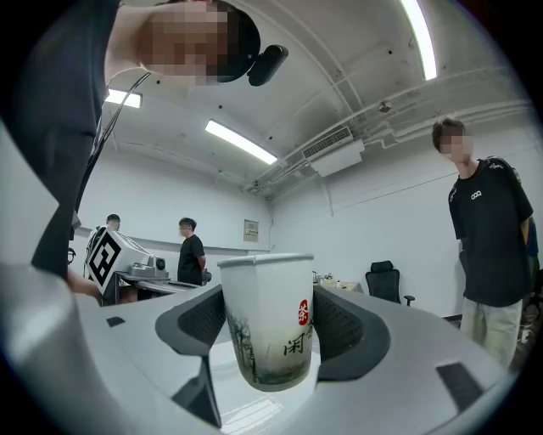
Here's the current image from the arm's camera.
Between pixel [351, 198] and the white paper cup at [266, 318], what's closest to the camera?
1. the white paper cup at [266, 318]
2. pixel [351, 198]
1. the white paper cup at [266, 318]
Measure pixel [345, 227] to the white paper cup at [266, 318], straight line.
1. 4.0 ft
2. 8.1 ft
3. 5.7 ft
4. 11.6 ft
2. 8.1 ft
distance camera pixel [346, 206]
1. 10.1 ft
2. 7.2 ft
2. 7.2 ft
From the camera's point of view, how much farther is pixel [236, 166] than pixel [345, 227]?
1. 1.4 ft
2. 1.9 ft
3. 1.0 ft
2. 1.9 ft
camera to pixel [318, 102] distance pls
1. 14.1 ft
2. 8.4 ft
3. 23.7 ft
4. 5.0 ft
4. 5.0 ft
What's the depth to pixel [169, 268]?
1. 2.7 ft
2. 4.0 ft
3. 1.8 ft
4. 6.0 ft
4. 6.0 ft
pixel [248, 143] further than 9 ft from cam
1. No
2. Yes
1. No
